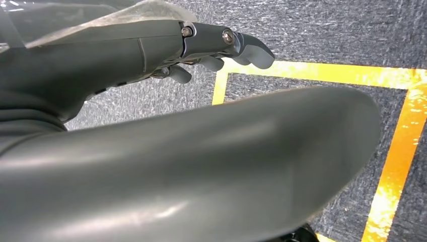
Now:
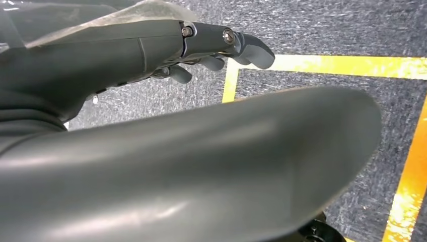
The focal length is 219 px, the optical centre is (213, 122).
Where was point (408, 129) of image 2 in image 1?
[386, 135]
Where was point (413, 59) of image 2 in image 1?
[391, 69]
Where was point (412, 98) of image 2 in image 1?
[390, 106]
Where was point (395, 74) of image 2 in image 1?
[375, 83]
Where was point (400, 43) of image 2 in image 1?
[380, 53]
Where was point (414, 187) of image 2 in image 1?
[391, 190]
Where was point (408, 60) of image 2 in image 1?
[387, 70]
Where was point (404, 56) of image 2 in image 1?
[384, 66]
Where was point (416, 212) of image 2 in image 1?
[392, 214]
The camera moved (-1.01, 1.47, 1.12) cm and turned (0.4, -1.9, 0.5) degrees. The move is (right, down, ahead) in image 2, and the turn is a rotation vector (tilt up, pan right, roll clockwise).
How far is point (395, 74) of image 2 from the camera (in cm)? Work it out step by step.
Same point in image 1: (375, 83)
Lens distortion: small
Corrected for the turn = (375, 83) rotated by (-0.4, 1.9, -0.5) degrees = (386, 82)
Disparity in x = 386 - 395 = -9 px, too small to triangulate
Estimated depth ≈ 46.6 cm
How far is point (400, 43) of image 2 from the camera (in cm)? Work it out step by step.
Same point in image 1: (380, 53)
Lens distortion: small
Corrected for the turn = (380, 53) rotated by (-0.4, 1.9, -0.5) degrees = (391, 51)
Disparity in x = 391 - 400 = -9 px, too small to triangulate
Estimated depth ≈ 45.9 cm
